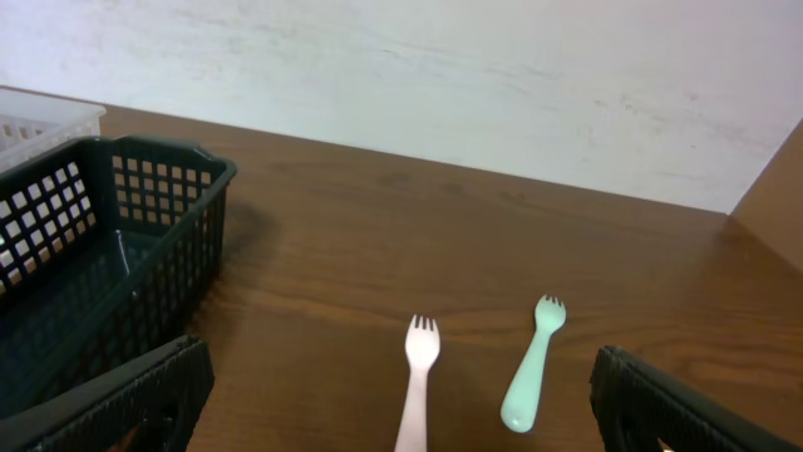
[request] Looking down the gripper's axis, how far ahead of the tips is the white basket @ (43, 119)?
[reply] 0.294m
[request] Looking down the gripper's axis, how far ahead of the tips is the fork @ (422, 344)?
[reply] 0.170m
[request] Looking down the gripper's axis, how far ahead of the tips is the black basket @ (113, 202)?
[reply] 0.246m
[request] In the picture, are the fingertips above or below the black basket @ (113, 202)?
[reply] below
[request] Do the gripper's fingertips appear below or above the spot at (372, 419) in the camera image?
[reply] above
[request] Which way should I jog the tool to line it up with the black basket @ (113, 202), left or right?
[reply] left
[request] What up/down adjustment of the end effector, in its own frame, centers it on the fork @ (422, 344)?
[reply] down: 0.139m
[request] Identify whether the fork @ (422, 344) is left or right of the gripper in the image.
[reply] right
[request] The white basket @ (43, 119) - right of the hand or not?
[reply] no
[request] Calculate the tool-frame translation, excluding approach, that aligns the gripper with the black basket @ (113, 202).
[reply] left: 0.243m, then down: 0.054m
